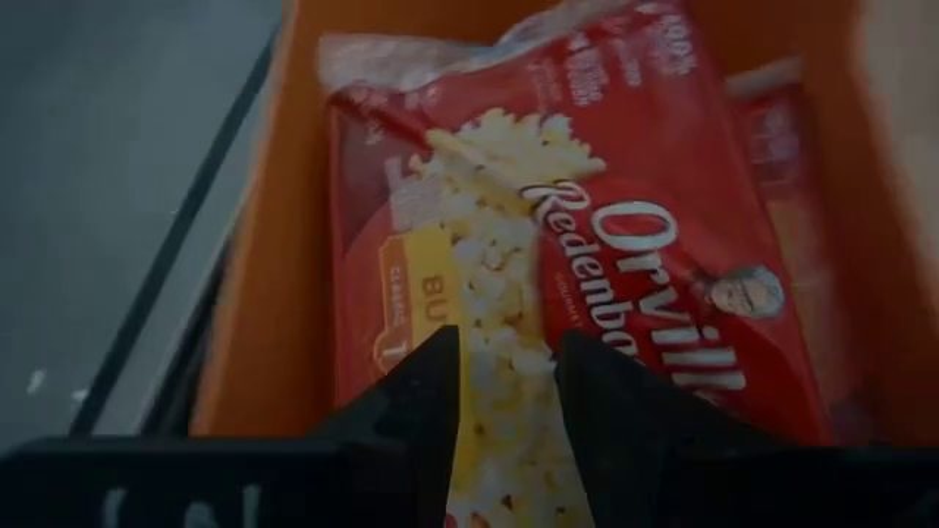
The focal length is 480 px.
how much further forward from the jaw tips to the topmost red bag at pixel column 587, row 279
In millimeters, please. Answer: 6 mm.
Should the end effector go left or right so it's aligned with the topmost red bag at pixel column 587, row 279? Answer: Right.
